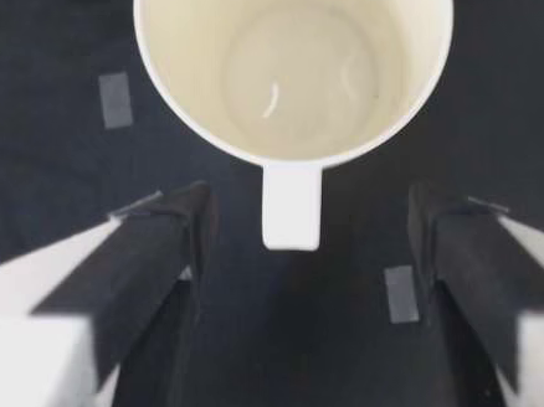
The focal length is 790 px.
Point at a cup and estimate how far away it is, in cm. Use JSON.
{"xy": [293, 15], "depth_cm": 27.8}
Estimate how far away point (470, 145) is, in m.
0.279
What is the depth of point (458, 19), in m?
0.282
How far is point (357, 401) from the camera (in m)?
0.273
